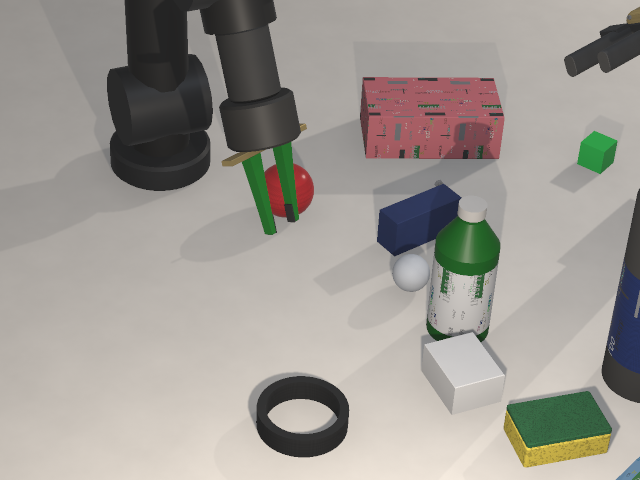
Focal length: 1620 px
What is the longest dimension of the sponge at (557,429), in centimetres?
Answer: 10cm
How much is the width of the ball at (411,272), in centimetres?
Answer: 4cm
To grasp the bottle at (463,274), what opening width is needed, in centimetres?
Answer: 7cm
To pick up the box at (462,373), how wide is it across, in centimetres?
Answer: 7cm
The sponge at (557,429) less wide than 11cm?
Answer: yes
